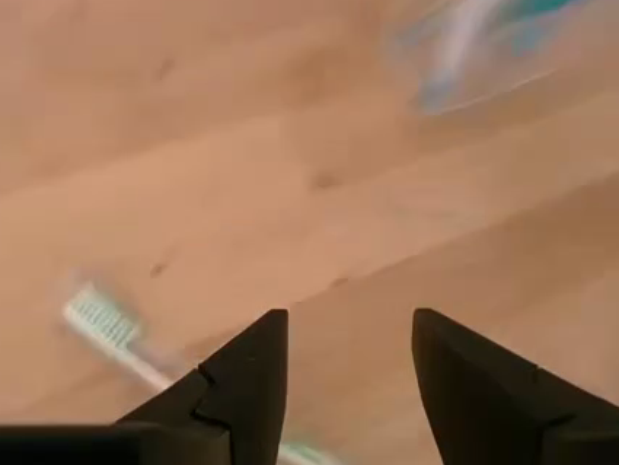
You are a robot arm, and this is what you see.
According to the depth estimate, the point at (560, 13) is 11.2 inches from the camera.
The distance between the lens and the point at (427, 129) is 9.8 inches.
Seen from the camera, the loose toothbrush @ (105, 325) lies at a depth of 7.8 inches.
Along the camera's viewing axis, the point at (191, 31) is 9.3 inches out.
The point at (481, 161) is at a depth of 9.9 inches.
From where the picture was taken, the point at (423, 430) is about 8.4 inches away.
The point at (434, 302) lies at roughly 9.0 inches from the camera.
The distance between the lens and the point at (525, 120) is 10.3 inches.
